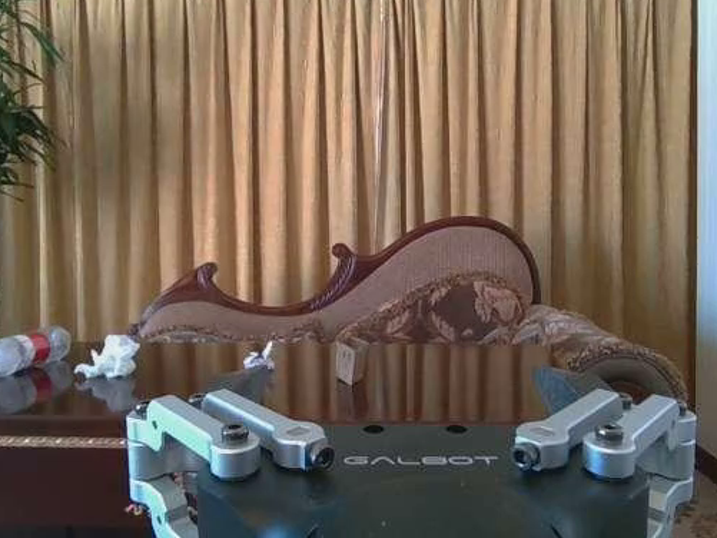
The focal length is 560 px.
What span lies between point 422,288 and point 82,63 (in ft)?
7.120

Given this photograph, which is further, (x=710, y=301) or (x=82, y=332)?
(x=82, y=332)

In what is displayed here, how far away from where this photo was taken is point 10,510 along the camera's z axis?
761 millimetres

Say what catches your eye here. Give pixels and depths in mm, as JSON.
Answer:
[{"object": "wad", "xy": [110, 358], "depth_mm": 917}, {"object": "bottle", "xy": [9, 352], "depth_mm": 927}]

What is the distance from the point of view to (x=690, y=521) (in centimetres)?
188.3

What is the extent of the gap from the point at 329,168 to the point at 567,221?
1239 millimetres

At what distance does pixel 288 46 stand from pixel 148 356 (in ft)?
7.198

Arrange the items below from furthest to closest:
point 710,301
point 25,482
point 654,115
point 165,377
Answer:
point 654,115
point 710,301
point 165,377
point 25,482

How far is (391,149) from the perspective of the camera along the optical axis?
2803mm

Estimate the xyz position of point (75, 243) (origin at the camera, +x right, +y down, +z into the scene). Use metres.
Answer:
(-1.477, -0.133, 2.946)

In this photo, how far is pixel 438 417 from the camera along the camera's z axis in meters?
0.735

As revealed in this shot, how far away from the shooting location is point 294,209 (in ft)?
9.454

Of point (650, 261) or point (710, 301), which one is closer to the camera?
point (710, 301)

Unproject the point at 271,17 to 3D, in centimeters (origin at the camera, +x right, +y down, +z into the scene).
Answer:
(-44.3, -128.0, 280.3)

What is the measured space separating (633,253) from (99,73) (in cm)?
289.3

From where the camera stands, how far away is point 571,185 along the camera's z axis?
2.791 metres

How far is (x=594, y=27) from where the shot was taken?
2.743m

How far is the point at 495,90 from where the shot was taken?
2.800m
